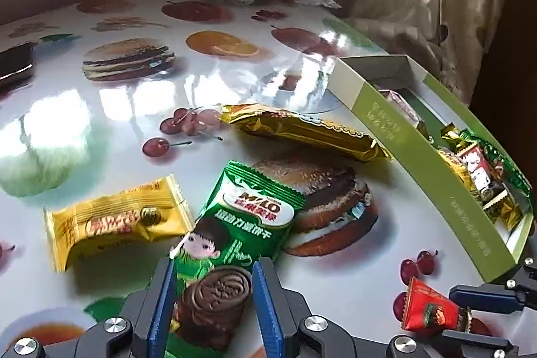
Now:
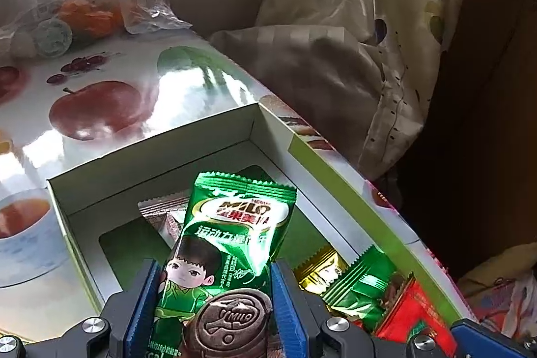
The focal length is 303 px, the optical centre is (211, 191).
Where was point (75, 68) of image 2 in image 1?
[266, 15]
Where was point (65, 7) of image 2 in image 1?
out of view
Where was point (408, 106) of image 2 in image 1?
[459, 90]
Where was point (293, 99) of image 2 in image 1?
hidden
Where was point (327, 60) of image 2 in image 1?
[405, 49]
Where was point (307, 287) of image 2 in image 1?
[450, 135]
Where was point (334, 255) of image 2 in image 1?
[455, 127]
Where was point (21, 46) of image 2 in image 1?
out of view
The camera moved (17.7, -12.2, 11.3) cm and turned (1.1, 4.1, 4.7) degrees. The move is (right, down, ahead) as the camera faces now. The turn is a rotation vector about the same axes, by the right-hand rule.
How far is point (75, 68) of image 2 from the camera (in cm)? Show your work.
In image 1: (266, 15)
Lens distortion: too large to triangulate
Estimated depth ~ 27.9 cm
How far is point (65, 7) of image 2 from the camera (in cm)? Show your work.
In image 1: out of view, so can't triangulate
Estimated depth ~ 26.1 cm
